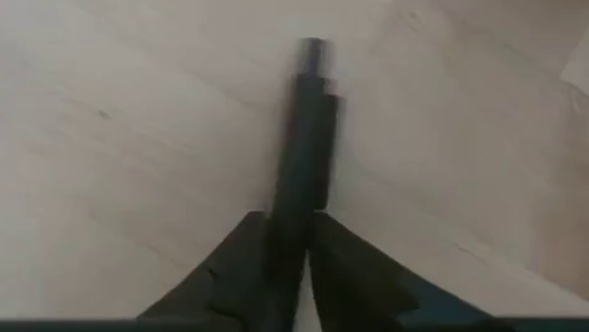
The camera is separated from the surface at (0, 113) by 8.7 cm.
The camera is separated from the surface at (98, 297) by 9.2 cm.
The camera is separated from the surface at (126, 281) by 9.3 cm.
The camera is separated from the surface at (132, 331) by 3.4 cm.
